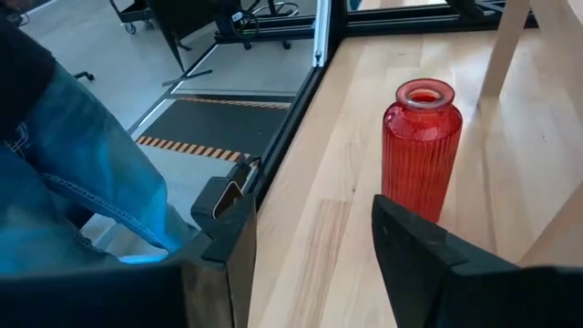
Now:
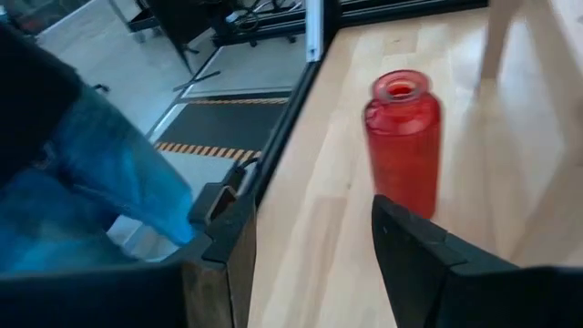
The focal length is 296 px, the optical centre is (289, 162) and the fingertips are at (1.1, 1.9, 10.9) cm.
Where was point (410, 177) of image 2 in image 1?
[421, 183]
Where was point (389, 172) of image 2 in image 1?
[401, 177]
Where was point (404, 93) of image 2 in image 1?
[428, 100]
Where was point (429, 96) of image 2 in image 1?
[451, 106]
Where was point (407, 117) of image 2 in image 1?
[427, 124]
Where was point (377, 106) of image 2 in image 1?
[399, 110]
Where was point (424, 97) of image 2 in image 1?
[446, 105]
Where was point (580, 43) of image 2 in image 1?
out of view
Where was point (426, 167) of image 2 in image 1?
[439, 174]
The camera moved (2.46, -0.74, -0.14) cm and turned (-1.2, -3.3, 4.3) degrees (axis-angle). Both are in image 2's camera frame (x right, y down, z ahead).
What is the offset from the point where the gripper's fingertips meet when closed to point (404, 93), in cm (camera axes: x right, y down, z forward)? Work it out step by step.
Same point in image 1: (428, 100)
Lens distortion: small
With the camera's turn undone = (428, 100) rotated by (1.2, 3.3, -4.3) degrees = (445, 80)
Shift in x = 445 - 404 = 41 px
Pixels from centre = 445 - 289 = 156 px
Depth = (focal length × move right - pixels from centre × move ahead) / shift = (296 × 2.46 - 156 × (-0.14)) / 41 = (728.16 - (-21.84)) / 41 = 750 / 41 = 18.3 cm
Right of the camera = (x - centre x) × depth / focal length = (404 - 289) × 18.3 / 296 = 7.1 cm
Down from the camera = (y - centre y) × depth / focal length = (93 - 162) × 18.3 / 296 = -4.3 cm
From the fingertips = (right, down, depth) - fingertips = (7.1, -4.3, 18.3) - (1.1, 1.9, 10.9) = (6.0, -6.2, 7.4) cm
Between the fingers? no
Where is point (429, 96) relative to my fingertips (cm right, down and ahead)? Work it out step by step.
Same point in image 1: (451, 106)
Lens distortion: small
With the camera's turn undone = (451, 106) rotated by (1.2, 3.3, -4.3) degrees = (470, 84)
Shift in x = 470 - 429 = 41 px
Pixels from centre = 470 - 289 = 181 px
Depth = (focal length × move right - pixels from centre × move ahead) / shift = (296 × 2.46 - 181 × (-0.14)) / 41 = (728.16 - (-25.34)) / 41 = 753.5 / 41 = 18.4 cm
Right of the camera = (x - centre x) × depth / focal length = (429 - 289) × 18.4 / 296 = 8.7 cm
Down from the camera = (y - centre y) × depth / focal length = (96 - 162) × 18.4 / 296 = -4.1 cm
From the fingertips = (right, down, depth) - fingertips = (8.7, -4.1, 18.4) - (1.1, 1.9, 10.9) = (7.6, -6.0, 7.5) cm
Between the fingers? no
